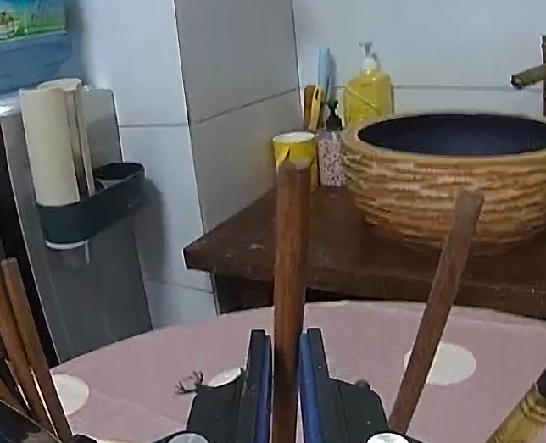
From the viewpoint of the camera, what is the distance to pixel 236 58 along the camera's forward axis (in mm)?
910

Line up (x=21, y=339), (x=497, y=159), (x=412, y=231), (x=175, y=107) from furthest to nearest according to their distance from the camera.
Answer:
1. (x=175, y=107)
2. (x=412, y=231)
3. (x=497, y=159)
4. (x=21, y=339)

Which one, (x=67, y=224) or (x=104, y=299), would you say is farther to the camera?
(x=104, y=299)

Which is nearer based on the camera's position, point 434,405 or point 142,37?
point 434,405

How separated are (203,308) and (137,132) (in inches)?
13.32

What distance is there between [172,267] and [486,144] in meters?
0.610

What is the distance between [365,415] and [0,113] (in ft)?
2.475

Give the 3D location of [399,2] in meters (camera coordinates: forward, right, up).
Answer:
(0.964, 0.254, 0.442)

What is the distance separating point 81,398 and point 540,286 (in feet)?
1.754

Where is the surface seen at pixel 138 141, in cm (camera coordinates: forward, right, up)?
(87.4, -23.2, 13.7)

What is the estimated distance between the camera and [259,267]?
0.753 meters

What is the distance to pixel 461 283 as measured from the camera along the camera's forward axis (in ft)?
2.012

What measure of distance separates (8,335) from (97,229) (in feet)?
1.868

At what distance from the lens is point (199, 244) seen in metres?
0.824

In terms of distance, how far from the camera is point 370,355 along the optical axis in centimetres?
50.3

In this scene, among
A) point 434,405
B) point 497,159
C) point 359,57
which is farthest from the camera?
point 359,57

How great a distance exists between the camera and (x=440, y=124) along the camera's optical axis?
35.59 inches

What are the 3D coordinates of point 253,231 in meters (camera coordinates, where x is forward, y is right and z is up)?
(0.852, -0.031, -0.016)

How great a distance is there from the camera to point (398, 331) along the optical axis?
535mm

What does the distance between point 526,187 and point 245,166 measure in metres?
0.520

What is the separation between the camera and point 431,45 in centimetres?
96.6

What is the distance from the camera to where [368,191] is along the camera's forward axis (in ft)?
2.342

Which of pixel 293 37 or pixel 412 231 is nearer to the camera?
pixel 412 231
